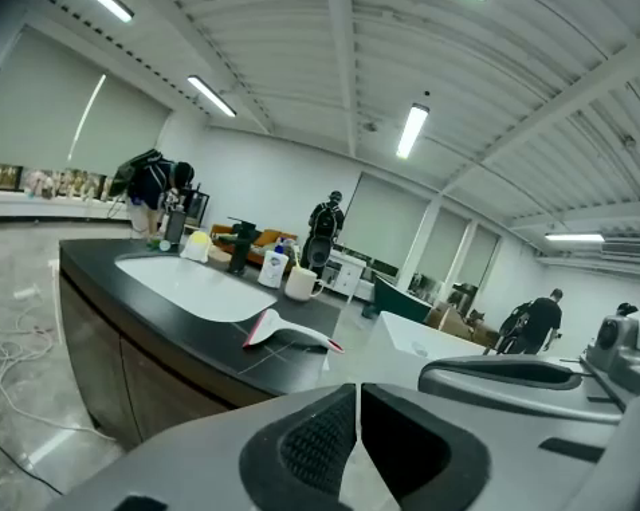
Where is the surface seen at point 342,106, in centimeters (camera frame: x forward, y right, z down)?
(271.1, 26.0, -222.0)

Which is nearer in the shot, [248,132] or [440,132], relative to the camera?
[440,132]

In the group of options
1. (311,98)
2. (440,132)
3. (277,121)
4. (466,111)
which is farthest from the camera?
(277,121)

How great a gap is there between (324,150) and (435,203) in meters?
2.579

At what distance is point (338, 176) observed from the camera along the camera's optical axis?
411.5cm

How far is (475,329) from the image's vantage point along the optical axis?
9.946 feet

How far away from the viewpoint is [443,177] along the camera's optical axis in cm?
338.3

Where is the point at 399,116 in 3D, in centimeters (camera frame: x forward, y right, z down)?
(240.4, 99.5, -195.1)

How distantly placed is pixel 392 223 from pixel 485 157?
2203 mm

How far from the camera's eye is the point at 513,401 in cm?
4.7

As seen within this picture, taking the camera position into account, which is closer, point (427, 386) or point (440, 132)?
point (427, 386)

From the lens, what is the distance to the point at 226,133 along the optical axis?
14.401 ft

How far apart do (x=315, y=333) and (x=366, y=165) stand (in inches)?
168.40

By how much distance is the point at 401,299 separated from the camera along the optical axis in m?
3.243

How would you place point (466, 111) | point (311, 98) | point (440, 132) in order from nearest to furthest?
point (466, 111) → point (440, 132) → point (311, 98)

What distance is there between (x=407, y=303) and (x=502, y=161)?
8.859ft

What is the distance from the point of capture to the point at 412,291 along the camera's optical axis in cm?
396.6

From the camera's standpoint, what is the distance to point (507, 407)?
0.047m

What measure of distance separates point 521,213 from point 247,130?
599.7 centimetres

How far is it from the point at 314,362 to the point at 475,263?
4.806 metres

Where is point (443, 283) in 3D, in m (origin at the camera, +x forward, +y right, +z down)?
(3.823, 2.655, 0.561)

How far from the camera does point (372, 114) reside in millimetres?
2637

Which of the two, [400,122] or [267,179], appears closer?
[400,122]
